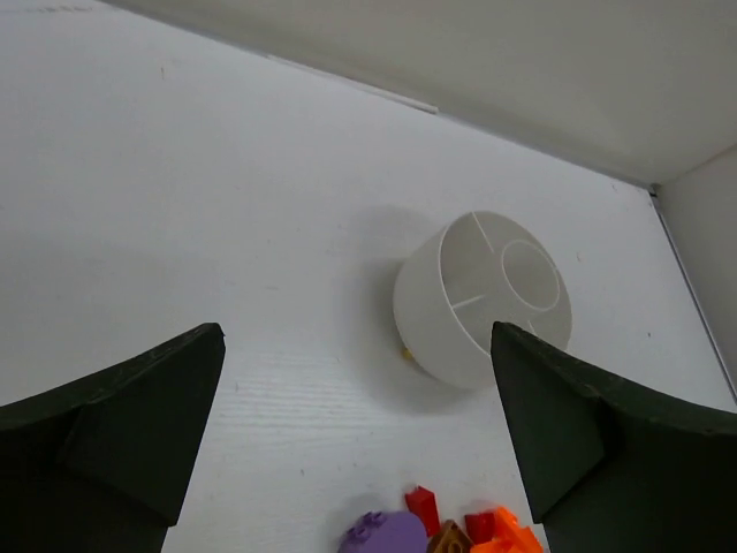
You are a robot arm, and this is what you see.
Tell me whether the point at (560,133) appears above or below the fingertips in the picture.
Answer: above
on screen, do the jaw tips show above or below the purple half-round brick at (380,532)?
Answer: above
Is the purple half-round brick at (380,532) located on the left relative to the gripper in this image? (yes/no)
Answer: no
